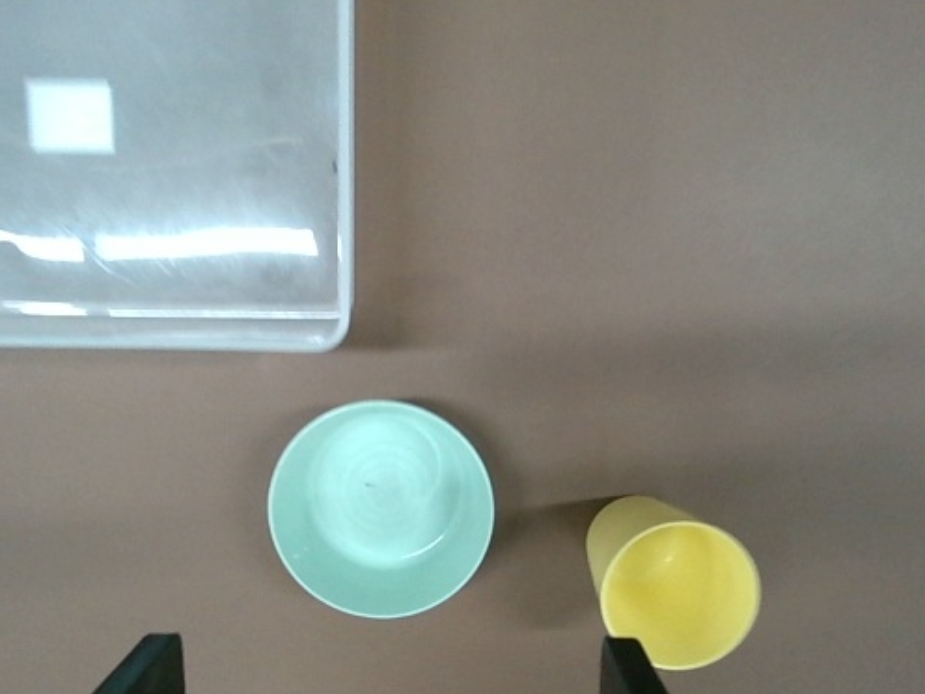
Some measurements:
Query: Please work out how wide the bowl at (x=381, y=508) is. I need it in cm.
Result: 12.7cm, roughly.
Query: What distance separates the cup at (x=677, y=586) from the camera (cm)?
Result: Looks like 41.2cm.
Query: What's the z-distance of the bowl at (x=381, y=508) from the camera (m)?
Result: Approximately 0.426m.
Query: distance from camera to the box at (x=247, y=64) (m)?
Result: Roughly 0.388m.
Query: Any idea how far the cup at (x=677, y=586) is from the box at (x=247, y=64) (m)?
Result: Somewhere around 0.376m.
